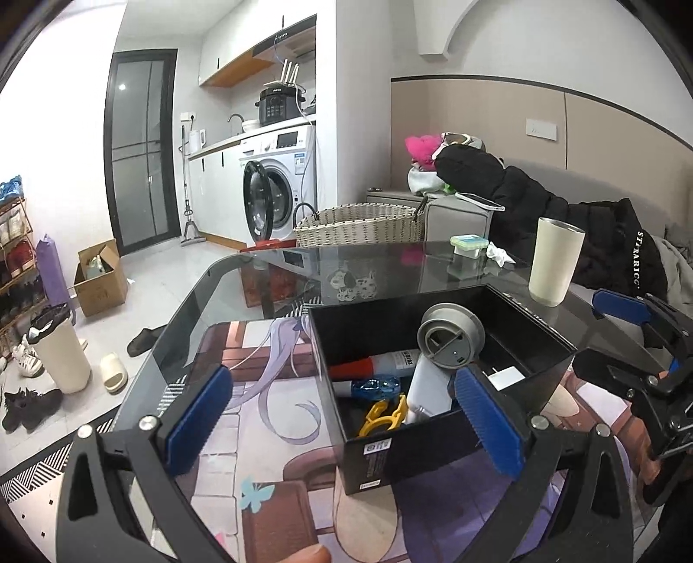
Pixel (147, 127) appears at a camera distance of 1.65 metres.
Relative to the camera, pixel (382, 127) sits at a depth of 1.34 metres.
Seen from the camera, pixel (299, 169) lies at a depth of 1.21 metres.
